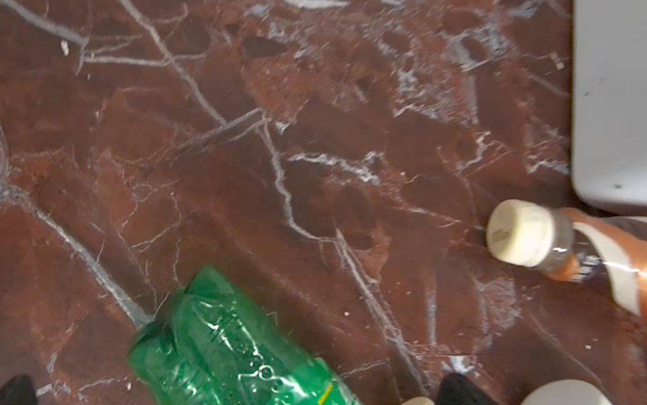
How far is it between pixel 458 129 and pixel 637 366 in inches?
6.12

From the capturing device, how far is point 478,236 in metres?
0.266

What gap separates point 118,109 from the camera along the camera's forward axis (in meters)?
0.215

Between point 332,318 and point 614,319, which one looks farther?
point 614,319

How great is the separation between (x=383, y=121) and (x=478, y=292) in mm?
106

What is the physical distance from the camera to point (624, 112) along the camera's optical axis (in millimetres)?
265

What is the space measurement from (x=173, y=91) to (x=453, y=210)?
18.0 cm

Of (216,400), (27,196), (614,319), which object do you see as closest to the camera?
(216,400)

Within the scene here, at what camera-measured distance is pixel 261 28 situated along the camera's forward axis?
0.253 m

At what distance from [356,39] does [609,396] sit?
0.776 feet

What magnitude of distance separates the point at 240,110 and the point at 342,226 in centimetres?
8.7

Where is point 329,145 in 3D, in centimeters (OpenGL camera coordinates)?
(0.2, 3.3, -25.0)

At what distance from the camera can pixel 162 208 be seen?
0.213 metres

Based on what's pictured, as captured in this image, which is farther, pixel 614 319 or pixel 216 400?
pixel 614 319

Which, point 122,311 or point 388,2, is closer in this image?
point 122,311

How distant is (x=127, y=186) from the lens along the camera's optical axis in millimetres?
209

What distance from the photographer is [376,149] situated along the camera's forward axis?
0.849 feet

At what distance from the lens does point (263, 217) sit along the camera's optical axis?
23.0 centimetres

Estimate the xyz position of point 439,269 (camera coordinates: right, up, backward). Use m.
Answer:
(0.062, -0.034, -0.255)

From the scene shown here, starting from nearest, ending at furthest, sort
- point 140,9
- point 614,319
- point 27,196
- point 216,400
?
point 216,400 → point 27,196 → point 140,9 → point 614,319

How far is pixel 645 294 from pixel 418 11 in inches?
7.58

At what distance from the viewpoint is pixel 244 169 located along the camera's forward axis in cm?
23.2

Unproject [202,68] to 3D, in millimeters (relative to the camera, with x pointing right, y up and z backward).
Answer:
(-75, 77, -236)
